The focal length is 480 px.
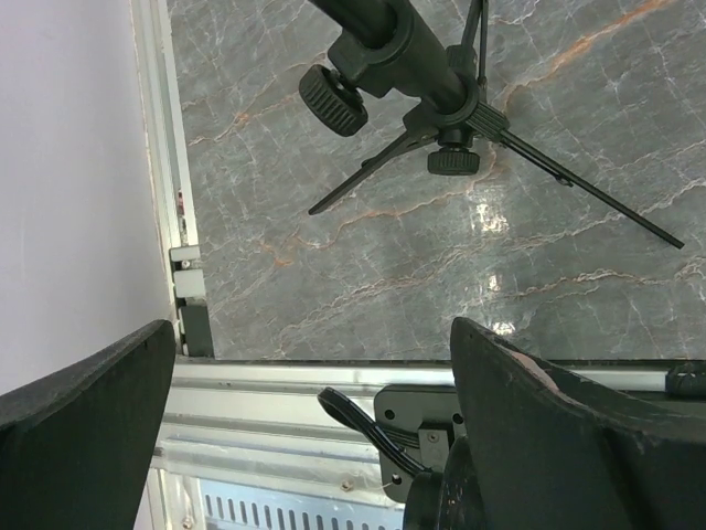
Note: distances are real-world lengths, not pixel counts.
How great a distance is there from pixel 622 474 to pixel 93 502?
0.09 meters

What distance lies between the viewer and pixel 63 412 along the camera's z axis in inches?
3.11

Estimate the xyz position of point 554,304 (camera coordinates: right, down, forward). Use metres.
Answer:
(0.104, 0.020, 0.255)

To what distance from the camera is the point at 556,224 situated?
0.822 feet

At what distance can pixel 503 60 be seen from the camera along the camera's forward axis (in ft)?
0.83

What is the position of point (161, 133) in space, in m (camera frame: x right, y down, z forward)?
(-0.154, -0.106, 0.371)

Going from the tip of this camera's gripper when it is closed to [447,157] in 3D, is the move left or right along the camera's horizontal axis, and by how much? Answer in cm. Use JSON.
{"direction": "right", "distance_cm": 5.3}

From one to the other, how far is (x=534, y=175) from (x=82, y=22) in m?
0.36

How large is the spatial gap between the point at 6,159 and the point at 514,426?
350 millimetres

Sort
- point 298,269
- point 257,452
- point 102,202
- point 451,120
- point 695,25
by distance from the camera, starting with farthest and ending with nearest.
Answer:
point 102,202, point 257,452, point 298,269, point 695,25, point 451,120

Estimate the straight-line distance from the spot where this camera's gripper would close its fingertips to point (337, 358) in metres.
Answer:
0.16

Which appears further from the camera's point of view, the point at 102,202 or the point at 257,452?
the point at 102,202

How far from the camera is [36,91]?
1.063 feet

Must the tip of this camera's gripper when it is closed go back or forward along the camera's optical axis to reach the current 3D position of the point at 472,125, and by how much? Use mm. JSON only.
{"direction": "forward", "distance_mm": 45}

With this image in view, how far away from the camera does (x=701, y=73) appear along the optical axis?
222 mm

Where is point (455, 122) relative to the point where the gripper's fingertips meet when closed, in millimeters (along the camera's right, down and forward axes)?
(54, -76, 45)

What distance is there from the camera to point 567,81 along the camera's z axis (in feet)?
0.79

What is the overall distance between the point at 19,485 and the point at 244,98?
28.9cm

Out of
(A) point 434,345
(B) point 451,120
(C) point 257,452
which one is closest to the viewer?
(B) point 451,120

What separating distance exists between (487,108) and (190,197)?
0.801ft

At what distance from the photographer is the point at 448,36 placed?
0.26 m

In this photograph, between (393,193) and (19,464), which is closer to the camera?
(19,464)

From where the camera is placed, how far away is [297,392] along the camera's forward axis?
0.32 metres

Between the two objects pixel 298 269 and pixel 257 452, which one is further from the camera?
pixel 257 452

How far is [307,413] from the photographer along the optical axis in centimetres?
32.0

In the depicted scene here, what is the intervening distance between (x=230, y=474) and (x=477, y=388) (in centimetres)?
28.4

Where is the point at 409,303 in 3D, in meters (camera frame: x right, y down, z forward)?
(0.033, 0.022, 0.285)
